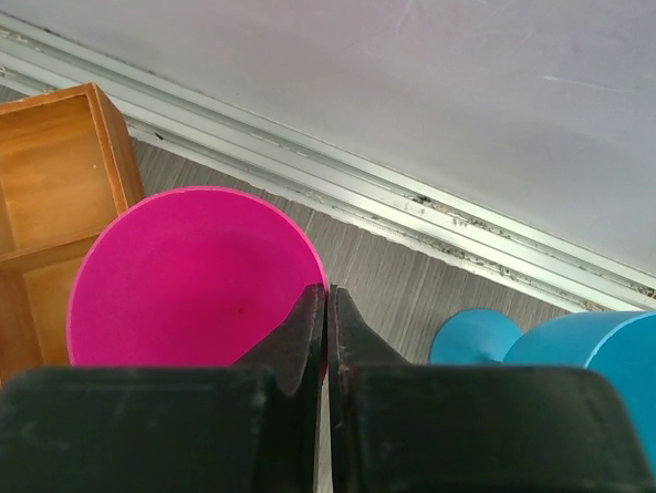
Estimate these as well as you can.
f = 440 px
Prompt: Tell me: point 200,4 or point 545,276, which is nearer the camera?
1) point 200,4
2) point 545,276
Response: 1

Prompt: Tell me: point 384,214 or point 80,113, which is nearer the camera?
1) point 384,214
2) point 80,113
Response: 2

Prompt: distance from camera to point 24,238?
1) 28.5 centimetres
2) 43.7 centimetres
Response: 1

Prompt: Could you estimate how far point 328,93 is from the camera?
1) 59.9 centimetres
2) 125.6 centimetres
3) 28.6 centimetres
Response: 3

